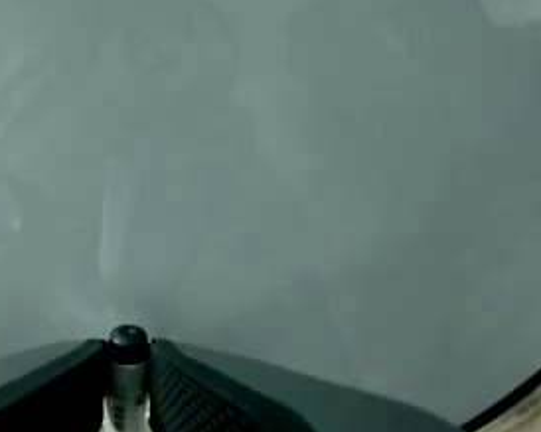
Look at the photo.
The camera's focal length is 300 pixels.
The depth at the surface at (87, 314) is 9.9 centimetres.
Going straight from the surface at (87, 314) to the surface at (188, 113) covers 8.7 centimetres.
The distance from the camera to the surface at (121, 298) is 9.9 centimetres.
Behind the surface at (356, 101), at a greater camera distance, sits the surface at (395, 340), by 3.9 centimetres.
The image puts the surface at (291, 4) at a depth of 7.7 centimetres.
Looking through the camera, the surface at (188, 113) is about 8.1 centimetres away.
Relative to the camera, the surface at (56, 210) sits at a depth of 8.2 centimetres.
The Euclidean distance from the surface at (291, 4) to the surface at (395, 340) measures 12.8 centimetres.
